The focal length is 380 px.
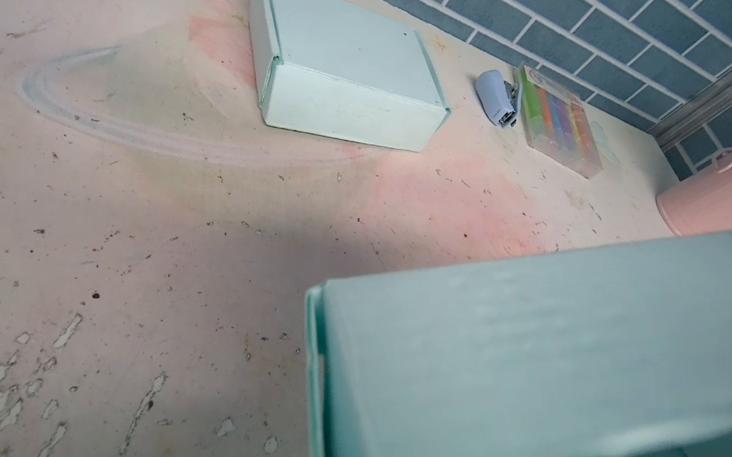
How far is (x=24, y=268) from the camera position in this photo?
0.527ft

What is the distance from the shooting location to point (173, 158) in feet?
0.758

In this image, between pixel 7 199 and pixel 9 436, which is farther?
pixel 7 199

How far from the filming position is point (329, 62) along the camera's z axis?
0.945 feet

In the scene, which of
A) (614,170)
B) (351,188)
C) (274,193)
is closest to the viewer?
(274,193)

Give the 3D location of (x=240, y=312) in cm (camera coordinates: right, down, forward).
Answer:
(-7.1, 4.4, 20.0)

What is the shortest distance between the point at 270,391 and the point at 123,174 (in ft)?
0.472

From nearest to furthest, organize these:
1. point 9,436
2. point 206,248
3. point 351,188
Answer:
point 9,436
point 206,248
point 351,188

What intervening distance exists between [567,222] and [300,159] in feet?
0.998

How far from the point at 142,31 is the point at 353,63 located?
0.510 ft

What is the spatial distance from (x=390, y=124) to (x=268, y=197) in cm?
12.8

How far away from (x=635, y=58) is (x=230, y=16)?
61.3 centimetres

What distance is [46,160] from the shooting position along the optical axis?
0.192 meters

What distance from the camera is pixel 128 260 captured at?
7.31 inches

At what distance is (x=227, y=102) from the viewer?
27.9cm

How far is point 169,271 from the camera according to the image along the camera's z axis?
7.60 inches

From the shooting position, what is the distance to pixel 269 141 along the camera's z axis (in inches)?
10.96

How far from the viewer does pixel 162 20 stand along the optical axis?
29.2 centimetres

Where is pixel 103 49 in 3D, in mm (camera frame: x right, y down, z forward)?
(-177, -112, 250)

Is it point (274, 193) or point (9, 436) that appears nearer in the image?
point (9, 436)

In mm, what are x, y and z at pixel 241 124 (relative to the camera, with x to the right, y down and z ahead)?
(-92, -69, 274)

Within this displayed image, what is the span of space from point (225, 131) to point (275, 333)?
0.460 ft

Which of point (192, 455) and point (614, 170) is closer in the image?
point (192, 455)
